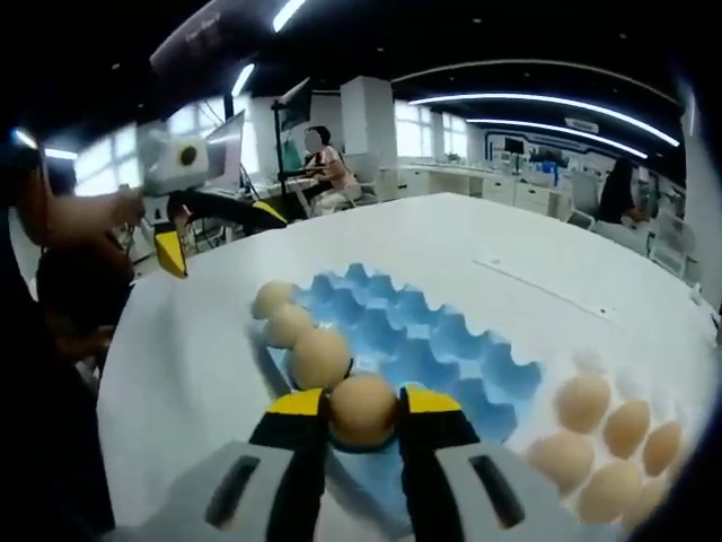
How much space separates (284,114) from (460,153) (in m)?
5.759

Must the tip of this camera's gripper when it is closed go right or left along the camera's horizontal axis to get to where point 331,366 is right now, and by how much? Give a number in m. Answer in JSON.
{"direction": "left", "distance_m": 0.031}

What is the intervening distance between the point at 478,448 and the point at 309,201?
227.5cm

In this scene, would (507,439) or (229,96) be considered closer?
(507,439)

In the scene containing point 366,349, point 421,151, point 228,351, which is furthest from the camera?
point 421,151

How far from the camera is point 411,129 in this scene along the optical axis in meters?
4.916

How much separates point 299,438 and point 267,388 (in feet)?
0.421

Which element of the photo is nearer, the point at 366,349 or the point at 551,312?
the point at 366,349

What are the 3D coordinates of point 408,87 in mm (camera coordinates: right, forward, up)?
(983, 3865, 4184)

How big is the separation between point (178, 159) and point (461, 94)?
5.745 meters

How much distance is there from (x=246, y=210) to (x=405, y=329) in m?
0.211

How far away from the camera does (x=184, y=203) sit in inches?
7.95

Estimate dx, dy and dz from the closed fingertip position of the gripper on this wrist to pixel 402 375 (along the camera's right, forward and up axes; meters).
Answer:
(0.015, 0.024, -0.011)

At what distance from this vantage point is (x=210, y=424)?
0.424 ft

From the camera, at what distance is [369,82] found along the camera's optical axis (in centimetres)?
319.3

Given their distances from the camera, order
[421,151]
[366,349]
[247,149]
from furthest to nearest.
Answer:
[421,151], [247,149], [366,349]

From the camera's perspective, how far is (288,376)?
0.471 feet

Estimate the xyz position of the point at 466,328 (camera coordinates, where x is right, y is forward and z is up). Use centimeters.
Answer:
(8.6, 18.2, -4.1)

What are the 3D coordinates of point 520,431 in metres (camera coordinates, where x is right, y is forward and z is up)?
(0.087, 0.090, -0.086)

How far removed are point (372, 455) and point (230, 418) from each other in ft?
0.376

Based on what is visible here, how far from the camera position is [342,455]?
96mm

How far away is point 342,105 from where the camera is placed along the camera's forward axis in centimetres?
364.9

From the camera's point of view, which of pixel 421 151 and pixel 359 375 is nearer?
pixel 359 375

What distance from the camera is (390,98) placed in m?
3.576

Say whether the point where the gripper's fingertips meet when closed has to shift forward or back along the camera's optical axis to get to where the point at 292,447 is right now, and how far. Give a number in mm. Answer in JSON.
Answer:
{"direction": "back", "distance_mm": 73}

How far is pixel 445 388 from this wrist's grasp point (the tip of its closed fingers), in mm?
45

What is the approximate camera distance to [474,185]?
10.839 feet
